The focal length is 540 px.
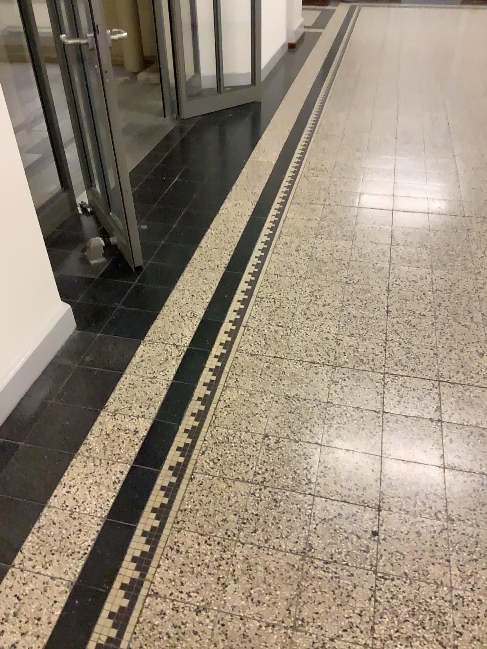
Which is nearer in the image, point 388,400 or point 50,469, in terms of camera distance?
point 50,469

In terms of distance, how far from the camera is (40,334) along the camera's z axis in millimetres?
2104

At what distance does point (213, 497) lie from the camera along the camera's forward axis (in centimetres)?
170

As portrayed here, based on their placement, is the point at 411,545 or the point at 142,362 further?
the point at 142,362

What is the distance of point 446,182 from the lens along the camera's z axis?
347cm

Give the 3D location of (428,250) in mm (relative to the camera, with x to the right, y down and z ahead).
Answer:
(976, -349, 2824)

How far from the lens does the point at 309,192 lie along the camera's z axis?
3379 mm

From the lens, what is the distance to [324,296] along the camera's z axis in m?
2.52

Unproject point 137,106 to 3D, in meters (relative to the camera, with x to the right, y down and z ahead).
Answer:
(-0.94, -1.88, 4.80)

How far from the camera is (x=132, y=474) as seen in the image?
1.77 meters

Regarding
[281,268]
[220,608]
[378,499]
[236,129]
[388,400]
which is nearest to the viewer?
[220,608]

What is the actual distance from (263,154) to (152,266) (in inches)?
62.2

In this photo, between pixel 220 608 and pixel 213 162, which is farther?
pixel 213 162

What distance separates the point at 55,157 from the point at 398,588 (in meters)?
2.70

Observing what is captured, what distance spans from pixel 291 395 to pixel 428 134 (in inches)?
118

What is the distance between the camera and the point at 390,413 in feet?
6.43

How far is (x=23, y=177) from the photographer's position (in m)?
1.94

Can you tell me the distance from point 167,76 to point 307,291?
2.65m

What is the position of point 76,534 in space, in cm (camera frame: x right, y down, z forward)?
(-49, 65, 160)

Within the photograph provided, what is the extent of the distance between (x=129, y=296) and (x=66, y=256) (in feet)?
1.76

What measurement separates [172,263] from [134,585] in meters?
1.64

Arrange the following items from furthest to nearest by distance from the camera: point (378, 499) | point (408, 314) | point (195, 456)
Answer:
point (408, 314), point (195, 456), point (378, 499)

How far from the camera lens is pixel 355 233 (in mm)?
2979
